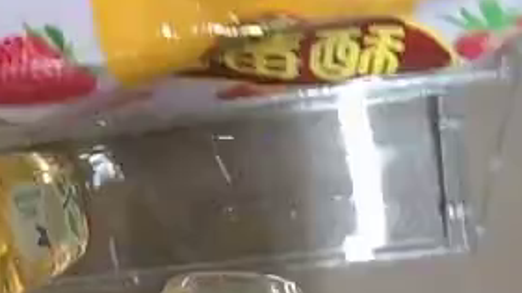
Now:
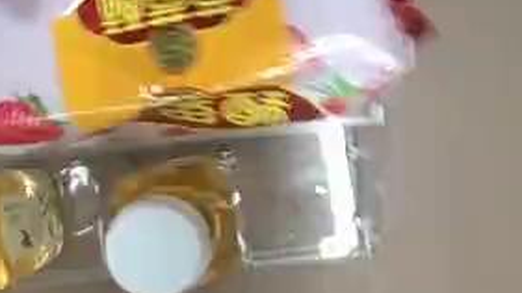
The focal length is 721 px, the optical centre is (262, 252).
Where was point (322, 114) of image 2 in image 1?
[450, 59]
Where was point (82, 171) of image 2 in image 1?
[108, 159]
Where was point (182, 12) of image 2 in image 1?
out of view
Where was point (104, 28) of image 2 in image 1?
out of view
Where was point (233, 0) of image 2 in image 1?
out of view
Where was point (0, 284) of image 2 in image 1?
out of view
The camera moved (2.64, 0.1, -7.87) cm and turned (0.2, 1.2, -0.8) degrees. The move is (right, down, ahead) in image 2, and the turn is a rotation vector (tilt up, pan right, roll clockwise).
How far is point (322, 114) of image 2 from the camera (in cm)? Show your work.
Match in image 1: (450, 59)
Lens distortion: small
With the camera's turn undone = (450, 59) rotated by (-0.2, -1.2, 0.8) degrees = (436, 65)
Parallax in x = 436 - 322 = 114 px
Pixels from centre = 436 - 262 = 174 px
Depth = (focal length * move right - pixels from centre * move ahead) / parallax = (721 * 2.64 - 174 * (-7.87)) / 114 = (1903.44 - (-1369.38)) / 114 = 3272.82 / 114 = 28.7 cm
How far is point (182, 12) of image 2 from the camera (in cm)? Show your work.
Match in image 1: out of view, so can't triangulate
Depth: about 24.7 cm
